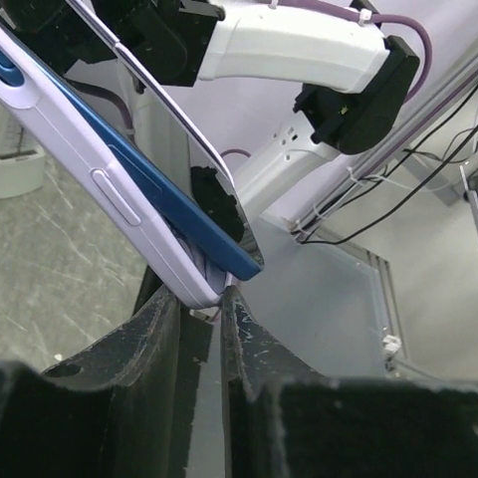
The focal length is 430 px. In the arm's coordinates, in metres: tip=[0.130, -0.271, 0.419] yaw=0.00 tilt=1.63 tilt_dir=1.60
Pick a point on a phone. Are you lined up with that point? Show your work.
Phone: at (33, 92)
Where the gripper would land if it went straight down: (200, 292)
Offset right in the picture ≈ -0.067 m
Offset up in the picture ≈ -0.001 m
Picture right, in the arm's axes = (cos(yaw), sin(yaw)) = (cos(0.00), sin(0.00)) = (1.000, 0.000)
Picture up, in the arm's axes = (-sin(yaw), cos(yaw)) = (0.000, 1.000)
Move = offset right * picture right + offset up * picture up = -0.067 * (1.000, 0.000) + (-0.001) * (0.000, 1.000) = (-0.067, -0.001) m
Goal = tip + move = (0.130, -0.271) + (-0.067, -0.001) = (0.063, -0.272) m
Length of the move = sqrt((-0.067)^2 + (-0.001)^2) = 0.067 m
Lined up (within 0.02 m)? 0.067 >= 0.02, so no
